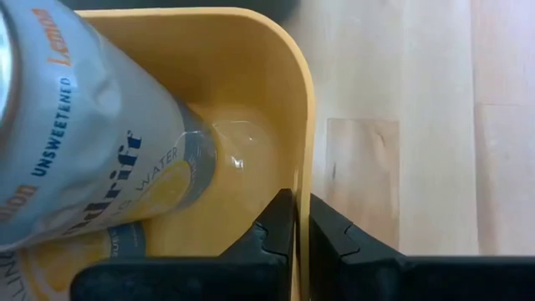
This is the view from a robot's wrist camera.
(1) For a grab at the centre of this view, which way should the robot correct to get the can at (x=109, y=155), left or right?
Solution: Left.
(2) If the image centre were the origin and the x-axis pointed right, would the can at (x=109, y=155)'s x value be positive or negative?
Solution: Negative.
